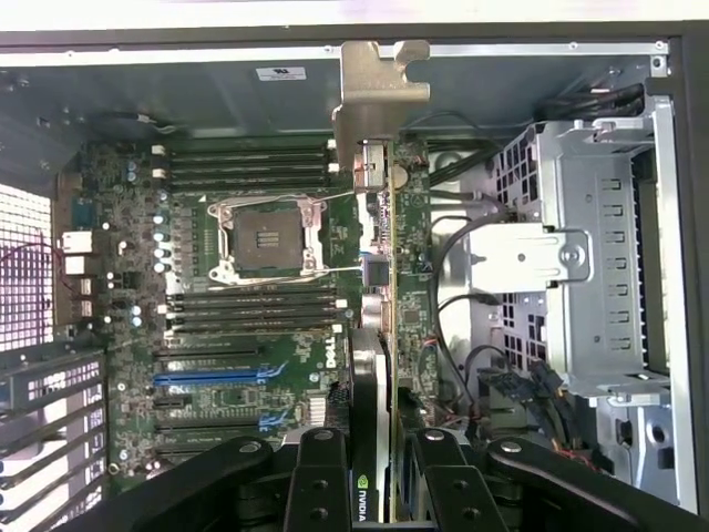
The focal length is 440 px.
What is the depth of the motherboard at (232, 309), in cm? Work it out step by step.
Actual span ≈ 29.8 cm
Edges: (73, 319), (427, 298)
Span in pixels = sqrt((427 - 73)^2 + (319 - 298)^2) = 355 px
Depth = focal length * actual span / span in pixels = 440 * 29.8 / 355 = 36.9 cm
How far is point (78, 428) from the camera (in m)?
0.331
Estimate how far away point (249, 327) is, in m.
0.375
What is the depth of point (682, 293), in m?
0.241
